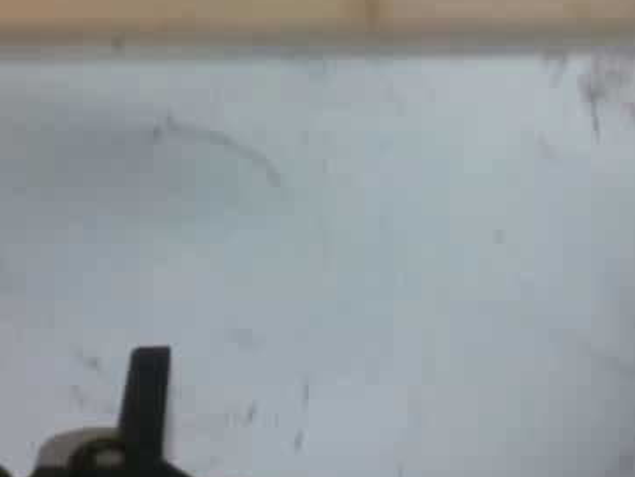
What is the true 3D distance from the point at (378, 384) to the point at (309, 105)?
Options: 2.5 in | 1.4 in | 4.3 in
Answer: 4.3 in
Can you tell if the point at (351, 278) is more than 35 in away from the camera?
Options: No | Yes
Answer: No
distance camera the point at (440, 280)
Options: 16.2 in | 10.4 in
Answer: 16.2 in
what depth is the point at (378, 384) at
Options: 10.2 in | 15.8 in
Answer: 15.8 in
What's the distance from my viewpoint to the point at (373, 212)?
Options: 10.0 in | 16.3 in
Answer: 16.3 in
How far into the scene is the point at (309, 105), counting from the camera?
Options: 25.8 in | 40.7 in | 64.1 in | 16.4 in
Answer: 16.4 in
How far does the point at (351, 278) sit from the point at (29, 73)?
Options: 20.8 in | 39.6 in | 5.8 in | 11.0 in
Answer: 5.8 in
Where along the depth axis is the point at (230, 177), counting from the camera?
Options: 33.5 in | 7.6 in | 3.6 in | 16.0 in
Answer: 16.0 in
